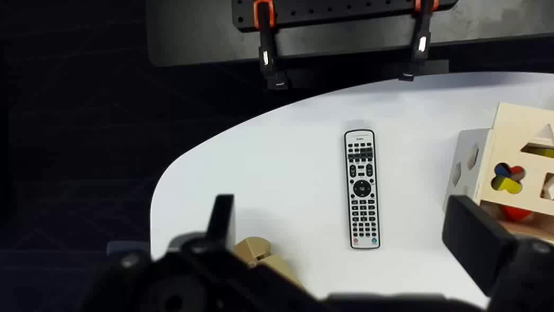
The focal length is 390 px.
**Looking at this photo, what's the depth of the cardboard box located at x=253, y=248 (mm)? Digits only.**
674

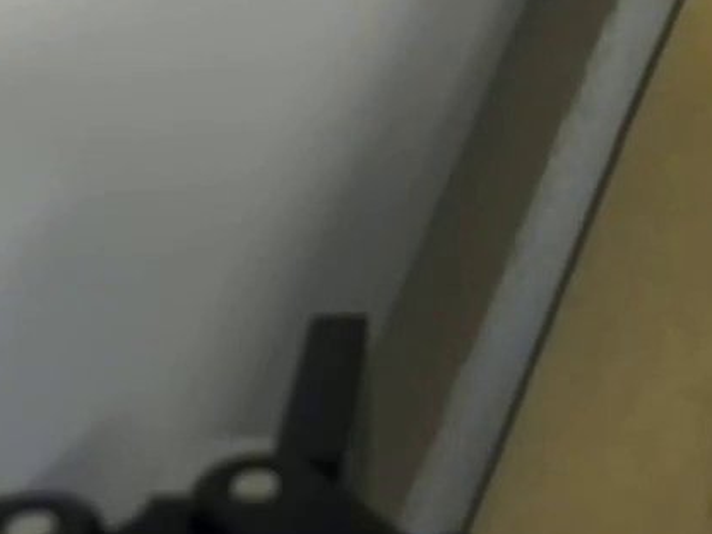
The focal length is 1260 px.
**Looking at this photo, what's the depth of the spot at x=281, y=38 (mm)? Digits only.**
195

